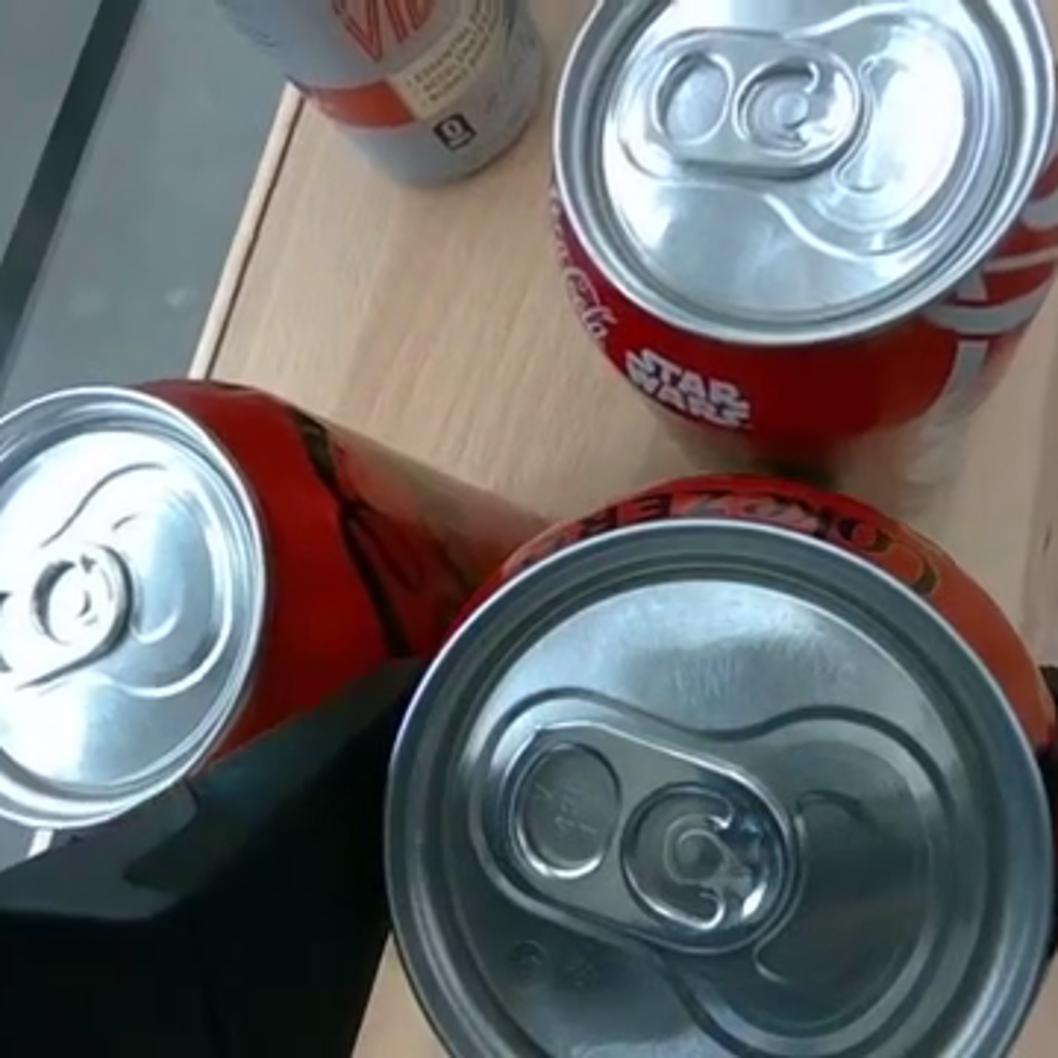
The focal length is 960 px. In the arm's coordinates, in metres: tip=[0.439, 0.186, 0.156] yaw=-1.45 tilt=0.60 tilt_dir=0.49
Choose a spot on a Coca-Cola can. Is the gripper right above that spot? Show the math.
Coca-Cola can: pixel (818, 148)
Spot straight below the gripper: (722, 703)
Error right in the picture: about 0.015 m
Error up in the picture: about 0.058 m
Picture right, in the arm's axes = (cos(yaw), sin(yaw)) = (cos(-1.45), sin(-1.45)) = (0.121, -0.993)
Picture up, in the arm's axes = (-sin(yaw), cos(yaw)) = (0.993, 0.121)
Move = error right * picture right + error up * picture up = 0.015 * (0.121, -0.993) + 0.058 * (0.993, 0.121) = (0.059, -0.008) m
New position = tip + move = (0.439, 0.186) + (0.059, -0.008) = (0.498, 0.178) m
Distance to move = sqrt(0.059^2 + (-0.008)^2) = 0.060 m
Lined up (within 0.02 m)? 0.060 >= 0.02, so no
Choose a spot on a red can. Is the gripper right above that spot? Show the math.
Red can: pixel (186, 556)
Spot straight below the gripper: (722, 703)
Error right in the picture: about -0.062 m
Error up in the picture: about 0.018 m
Picture right, in the arm's axes = (cos(yaw), sin(yaw)) = (cos(-1.45), sin(-1.45)) = (0.121, -0.993)
Picture up, in the arm's axes = (-sin(yaw), cos(yaw)) = (0.993, 0.121)
Move = error right * picture right + error up * picture up = -0.062 * (0.121, -0.993) + 0.018 * (0.993, 0.121) = (0.010, 0.064) m
New position = tip + move = (0.439, 0.186) + (0.010, 0.064) = (0.449, 0.250) m
Distance to move = sqrt(0.010^2 + 0.064^2) = 0.065 m
Lined up (within 0.02 m)? 0.065 >= 0.02, so no
